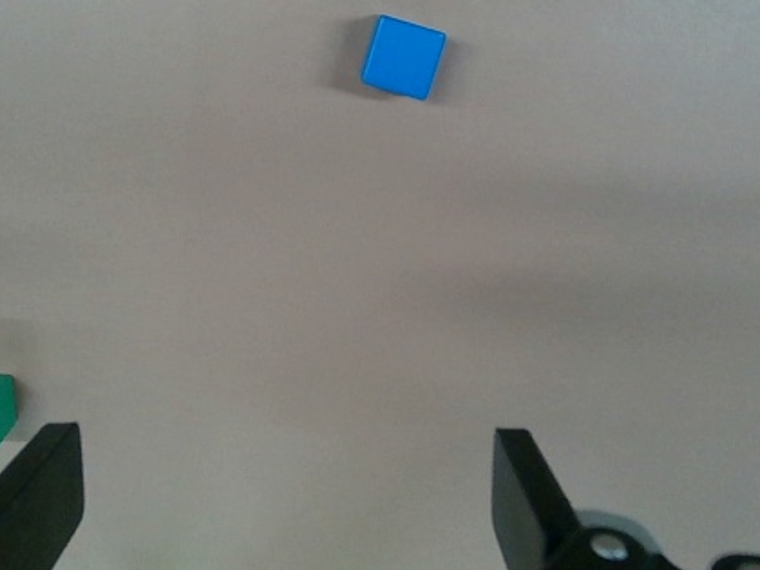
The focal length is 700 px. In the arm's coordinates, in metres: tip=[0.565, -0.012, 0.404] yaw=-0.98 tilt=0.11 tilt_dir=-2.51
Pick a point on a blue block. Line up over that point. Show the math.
Blue block: at (402, 57)
Where the gripper would land: (319, 153)
Gap right in the image ≈ 0.061 m
Gap up in the image ≈ 0.077 m
Image right, in the arm's axes = (cos(yaw), sin(yaw)) = (cos(-0.98), sin(-0.98)) = (0.557, -0.830)
Image up, in the arm's axes = (-sin(yaw), cos(yaw)) = (0.830, 0.557)
Move = gap right × image right + gap up × image up = 0.061 × (0.557, -0.830) + 0.077 × (0.830, 0.557) = (0.098, -0.008) m
Goal = tip + move = (0.565, -0.012) + (0.098, -0.008) = (0.663, -0.020) m
Distance to move = √(0.098² + (-0.008)²) = 0.098 m
Lined up to begin with (within 0.02 m)? 0.098 ≥ 0.02, so no
